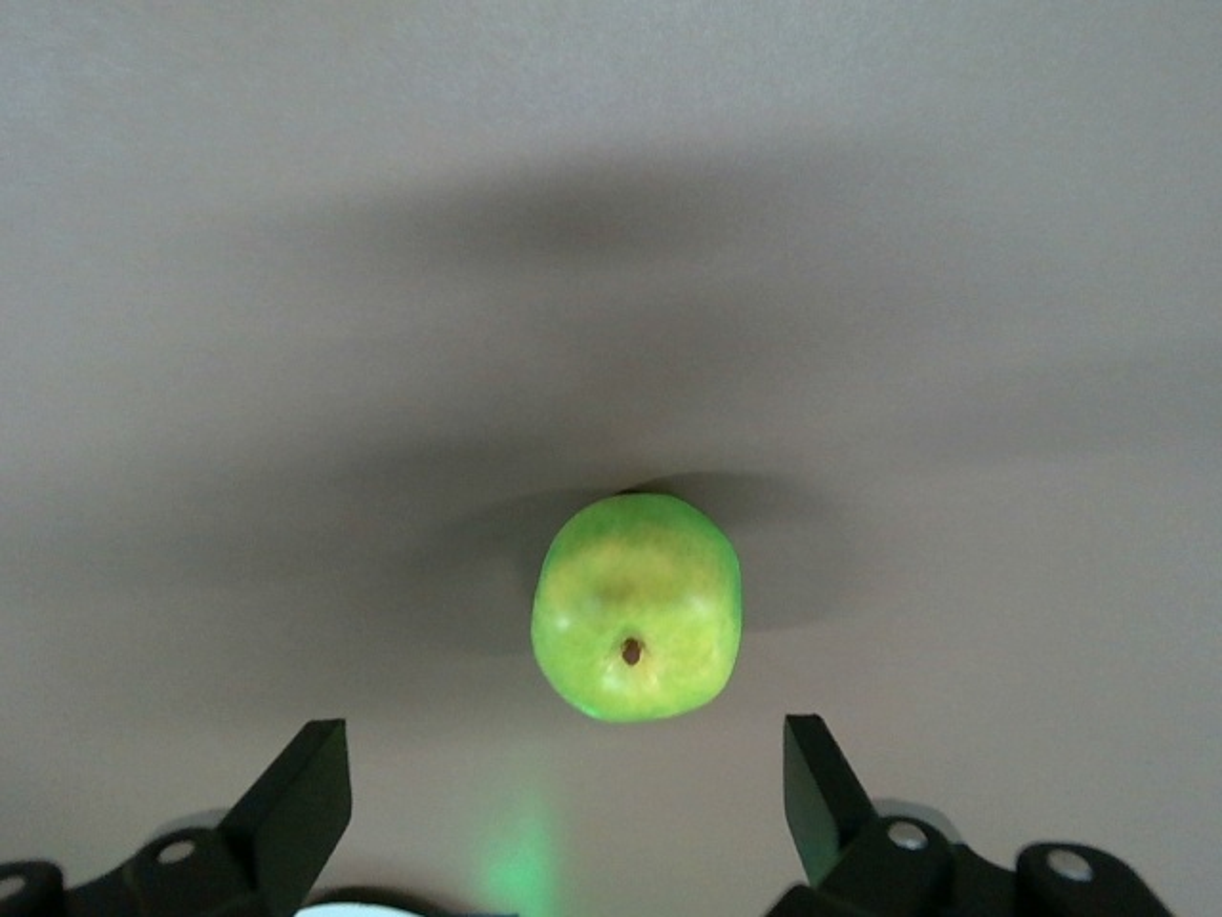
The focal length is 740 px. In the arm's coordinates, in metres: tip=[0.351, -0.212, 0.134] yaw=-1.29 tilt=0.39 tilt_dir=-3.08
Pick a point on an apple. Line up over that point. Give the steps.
Apple: pixel (636, 606)
Going straight down, the gripper lands at: (615, 440)
Gap right in the picture ≈ 0.011 m
Gap up in the picture ≈ -0.033 m
Picture right, in the arm's axes = (cos(yaw), sin(yaw)) = (cos(-1.29), sin(-1.29)) = (0.277, -0.961)
Picture up, in the arm's axes = (-sin(yaw), cos(yaw)) = (0.961, 0.277)
Move = gap right × picture right + gap up × picture up = 0.011 × (0.277, -0.961) + (-0.033) × (0.961, 0.277) = (-0.029, -0.020) m
New position = tip + move = (0.351, -0.212) + (-0.029, -0.020) = (0.322, -0.232) m
Length of the move = √((-0.029)² + (-0.020)²) = 0.035 m
Lined up before the move (within 0.02 m)? 0.035 ≥ 0.02, so no
